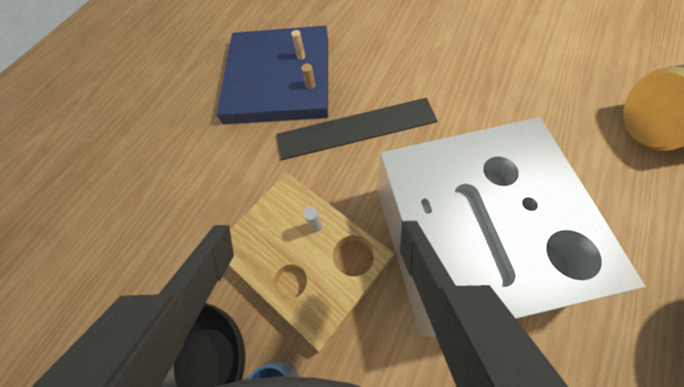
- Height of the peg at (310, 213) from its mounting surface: 3.3 centimetres
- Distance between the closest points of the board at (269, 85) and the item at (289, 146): 0.7 centimetres
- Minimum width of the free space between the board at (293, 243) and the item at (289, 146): 2.6 centimetres
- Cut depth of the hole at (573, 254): 3.5 centimetres
